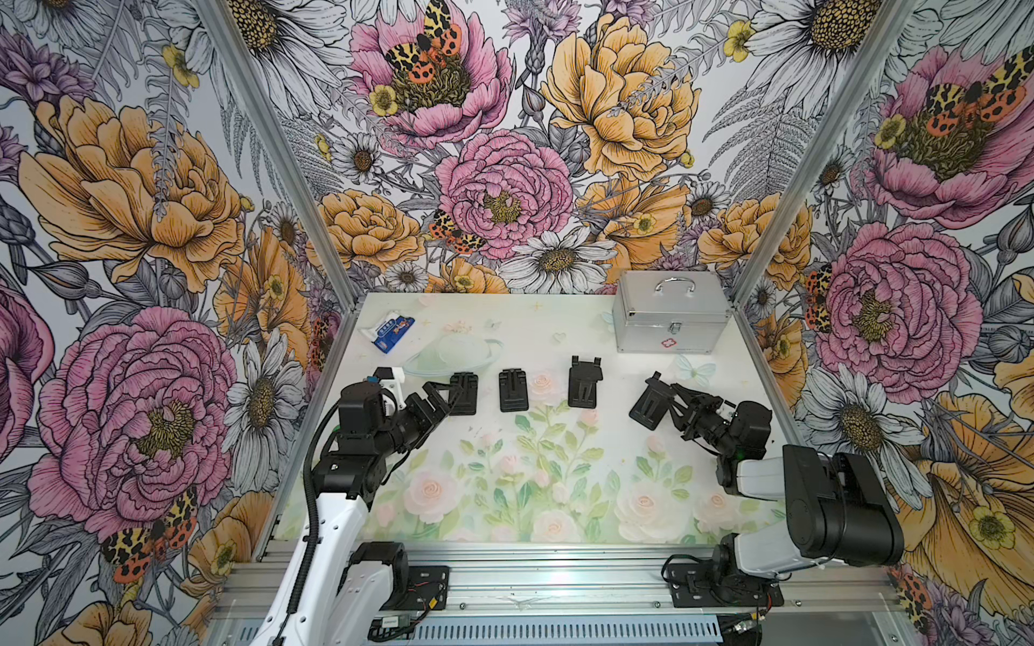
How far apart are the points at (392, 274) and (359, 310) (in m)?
0.148
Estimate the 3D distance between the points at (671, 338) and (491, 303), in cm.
52.9
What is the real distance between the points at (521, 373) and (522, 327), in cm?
17.4
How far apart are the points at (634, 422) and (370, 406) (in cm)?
62.6
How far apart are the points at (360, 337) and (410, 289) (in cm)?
23.2
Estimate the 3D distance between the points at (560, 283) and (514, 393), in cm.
40.8
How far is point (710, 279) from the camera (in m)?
1.076
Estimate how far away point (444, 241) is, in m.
1.123
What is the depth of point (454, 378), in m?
1.037
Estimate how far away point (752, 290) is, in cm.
122.4
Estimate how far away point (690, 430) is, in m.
0.837
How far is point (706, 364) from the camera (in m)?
1.098
